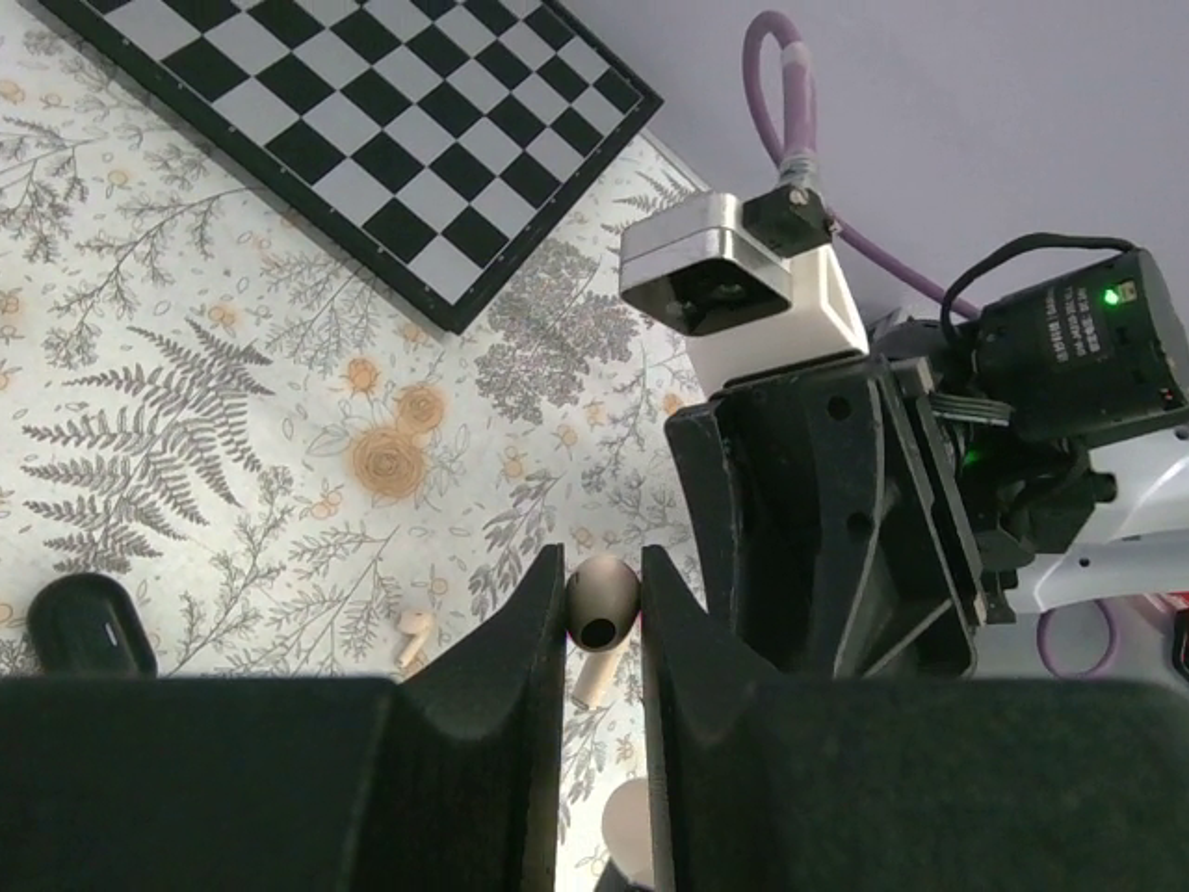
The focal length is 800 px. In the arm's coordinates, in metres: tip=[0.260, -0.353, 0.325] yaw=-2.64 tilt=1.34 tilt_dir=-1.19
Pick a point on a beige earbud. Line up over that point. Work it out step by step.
Beige earbud: at (417, 621)
Where the gripper would land: (314, 723)
Gap right in the picture ≈ 0.043 m
Gap up in the picture ≈ 0.054 m
Picture right, in the arm's axes = (cos(yaw), sin(yaw)) = (cos(-2.64), sin(-2.64)) = (-0.877, -0.481)
Picture up, in the arm's axes = (-sin(yaw), cos(yaw)) = (0.481, -0.877)
Move = gap right · picture right + gap up · picture up = 0.043 · (-0.877, -0.481) + 0.054 · (0.481, -0.877) = (-0.012, -0.068) m
Target = tip + move = (0.260, -0.353) + (-0.012, -0.068) = (0.248, -0.421) m
Distance to move = √((-0.012)² + (-0.068)²) = 0.069 m
Lined up before the move (within 0.02 m)? 0.069 ≥ 0.02, so no
